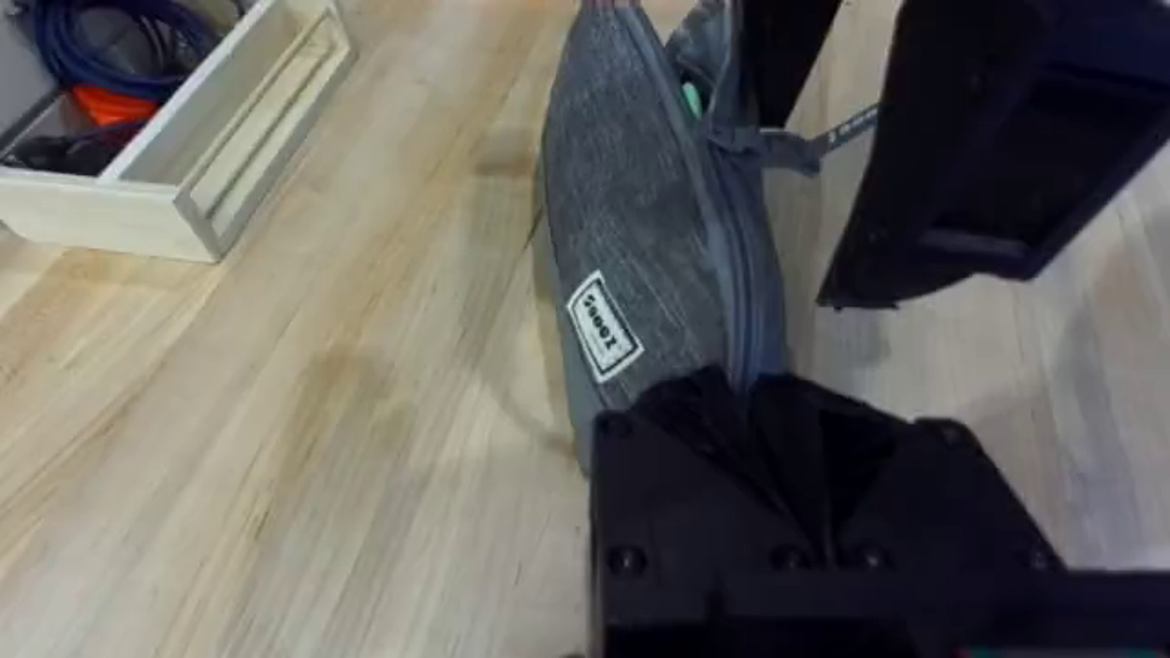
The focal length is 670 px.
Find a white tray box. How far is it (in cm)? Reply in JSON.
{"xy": [203, 128], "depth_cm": 34.4}
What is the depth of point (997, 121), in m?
0.12
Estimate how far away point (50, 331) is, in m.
0.30
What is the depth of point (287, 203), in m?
0.35
